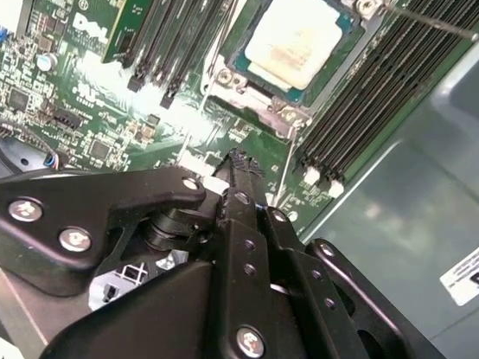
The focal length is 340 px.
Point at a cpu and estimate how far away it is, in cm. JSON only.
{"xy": [298, 36], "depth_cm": 18.7}
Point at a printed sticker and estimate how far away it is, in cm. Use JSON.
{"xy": [469, 269], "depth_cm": 14.3}
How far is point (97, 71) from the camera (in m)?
0.207
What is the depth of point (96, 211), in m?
0.080
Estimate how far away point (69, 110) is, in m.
0.221
